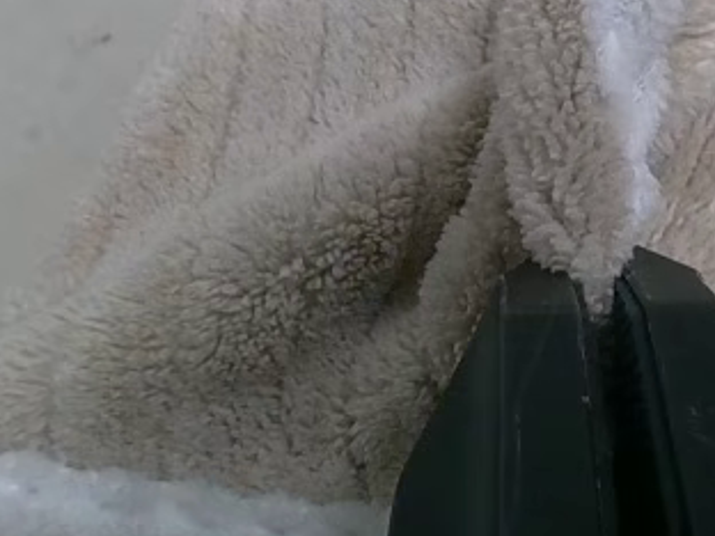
Figure out whether pixel (438, 255) or pixel (283, 92) is nearer the camera.
[A] pixel (438, 255)
[B] pixel (283, 92)
=> A
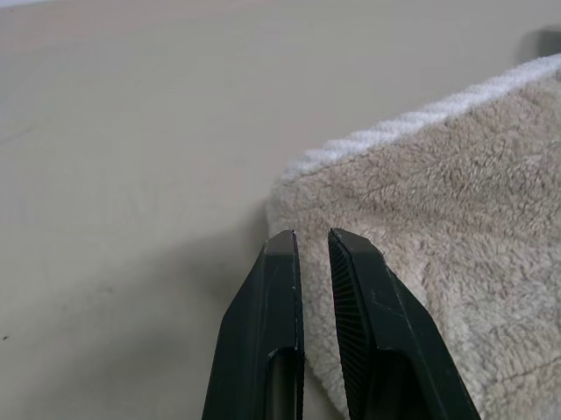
Figure out whether pixel (278, 301) or pixel (78, 302) is nearer the camera.
[A] pixel (278, 301)
[B] pixel (78, 302)
=> A
